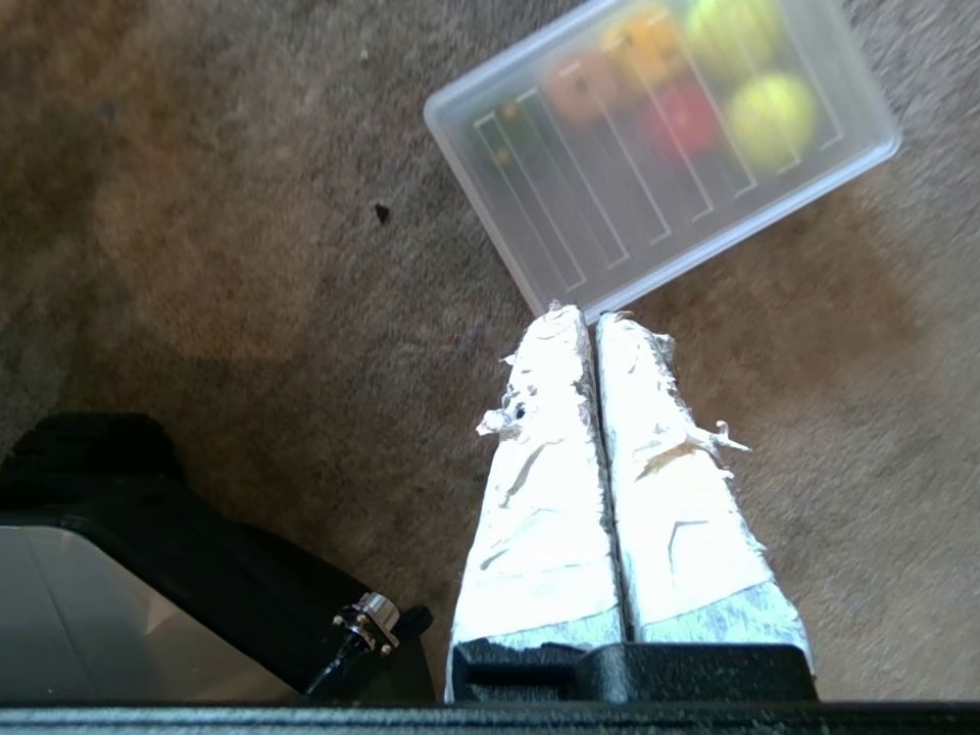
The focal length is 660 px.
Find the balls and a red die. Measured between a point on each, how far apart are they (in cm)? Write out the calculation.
Balls: pixel (771, 117), depth ≈ 44.9 cm
Red die: pixel (684, 117), depth ≈ 45.3 cm
Offset across the image ≈ 5.9 cm
Depth offset = 45.3 − 44.9 = 0.4 cm
Distance = √(offset across the image² + depth offset²) = √(5.9² + 0.4²) = 5.9 cm
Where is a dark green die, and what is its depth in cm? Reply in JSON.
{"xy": [505, 139], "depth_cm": 45.0}
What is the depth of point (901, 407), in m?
0.540
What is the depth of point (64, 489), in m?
0.319
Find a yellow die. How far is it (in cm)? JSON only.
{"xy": [642, 41], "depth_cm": 44.9}
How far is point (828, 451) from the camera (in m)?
0.545
